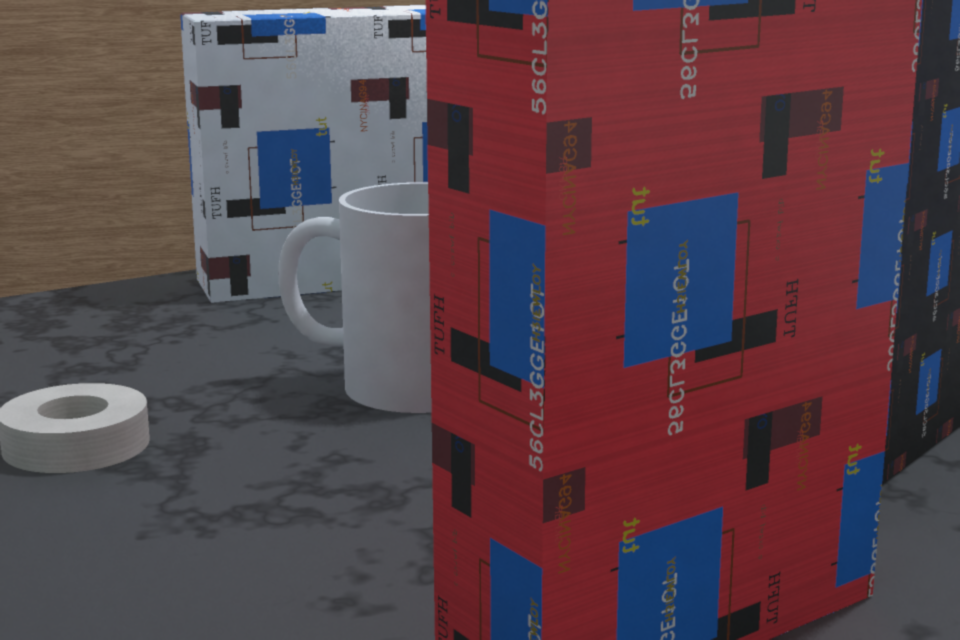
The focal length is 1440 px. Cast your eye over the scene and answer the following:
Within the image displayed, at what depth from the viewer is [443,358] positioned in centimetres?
44.6

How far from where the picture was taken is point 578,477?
1.386 feet

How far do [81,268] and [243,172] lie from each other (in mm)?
2816

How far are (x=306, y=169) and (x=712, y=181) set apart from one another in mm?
505

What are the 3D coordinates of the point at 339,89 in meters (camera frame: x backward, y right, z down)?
(-0.890, -0.087, -0.143)

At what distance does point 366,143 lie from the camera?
0.905 m

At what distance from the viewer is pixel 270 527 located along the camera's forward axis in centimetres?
58.5

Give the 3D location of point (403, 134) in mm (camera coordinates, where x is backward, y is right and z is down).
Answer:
(-911, -49, -118)

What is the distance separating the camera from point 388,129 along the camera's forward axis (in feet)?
2.975

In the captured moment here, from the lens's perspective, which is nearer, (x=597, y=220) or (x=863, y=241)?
(x=597, y=220)

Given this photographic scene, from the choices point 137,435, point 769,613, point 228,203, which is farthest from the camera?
point 228,203

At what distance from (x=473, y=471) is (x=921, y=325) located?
0.882 ft

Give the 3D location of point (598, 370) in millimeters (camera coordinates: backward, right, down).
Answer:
(-417, 34, 15)

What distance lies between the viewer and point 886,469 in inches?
24.51

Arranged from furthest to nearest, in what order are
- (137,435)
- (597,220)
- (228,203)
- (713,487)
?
(228,203), (137,435), (713,487), (597,220)

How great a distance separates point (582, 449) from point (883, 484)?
9.94 inches

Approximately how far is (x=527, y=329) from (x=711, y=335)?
0.220 feet

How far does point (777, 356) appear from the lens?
1.518 ft

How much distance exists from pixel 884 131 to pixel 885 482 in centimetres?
20.9

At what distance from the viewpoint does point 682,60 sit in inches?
16.07

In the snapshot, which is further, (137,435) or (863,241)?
(137,435)

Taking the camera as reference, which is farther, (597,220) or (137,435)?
(137,435)

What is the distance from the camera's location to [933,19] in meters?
0.575
